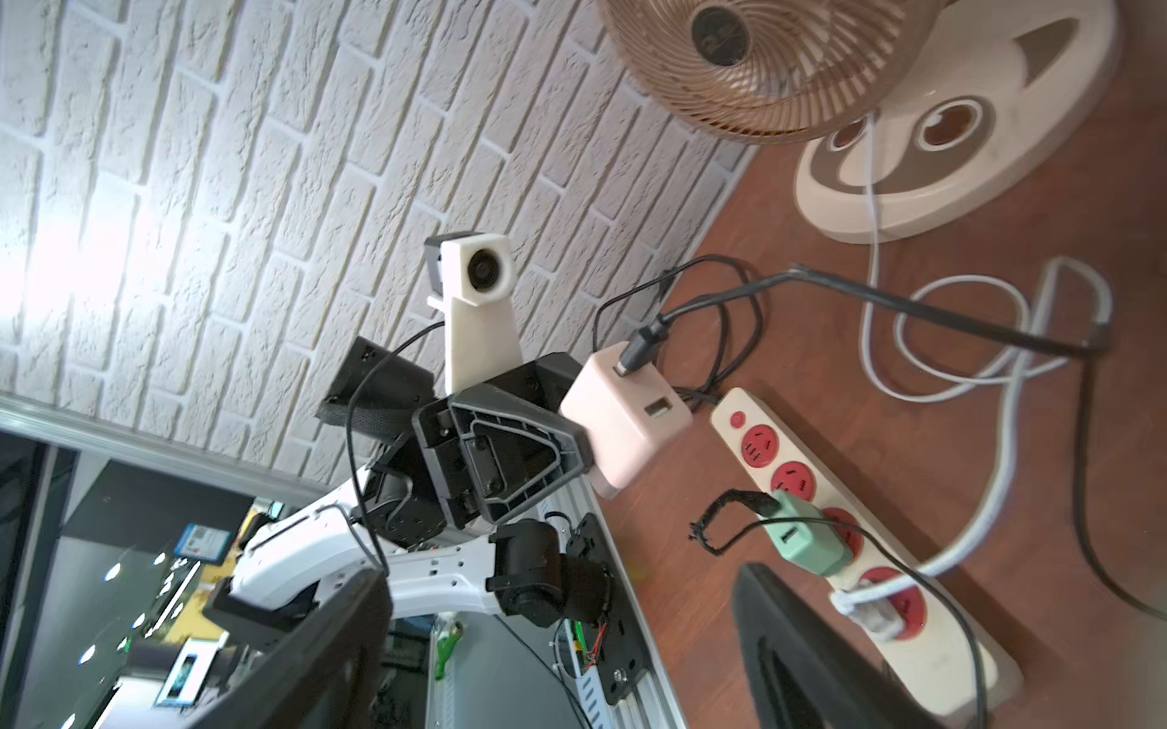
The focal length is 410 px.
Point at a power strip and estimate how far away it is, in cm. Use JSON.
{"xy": [930, 659], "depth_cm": 22.6}
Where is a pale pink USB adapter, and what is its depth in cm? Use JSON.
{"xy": [629, 411], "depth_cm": 16.3}
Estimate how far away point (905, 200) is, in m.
0.33
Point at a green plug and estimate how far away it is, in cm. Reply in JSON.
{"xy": [808, 545], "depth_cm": 25.5}
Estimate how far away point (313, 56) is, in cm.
49.1
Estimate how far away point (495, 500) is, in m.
0.22
